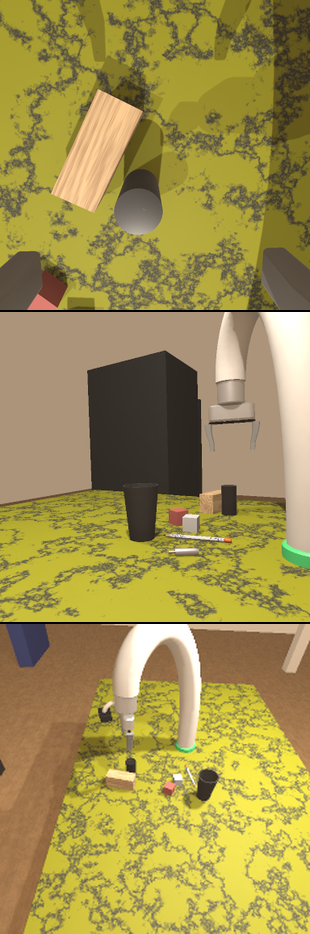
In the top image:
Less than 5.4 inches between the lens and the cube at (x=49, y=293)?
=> no
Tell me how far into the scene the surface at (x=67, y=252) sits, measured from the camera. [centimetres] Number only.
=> 27.8
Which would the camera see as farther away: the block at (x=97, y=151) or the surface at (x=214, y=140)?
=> surface at (x=214, y=140)
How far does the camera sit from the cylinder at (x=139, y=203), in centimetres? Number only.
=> 19.3
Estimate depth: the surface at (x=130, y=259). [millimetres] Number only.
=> 281
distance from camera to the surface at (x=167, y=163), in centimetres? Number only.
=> 26.7
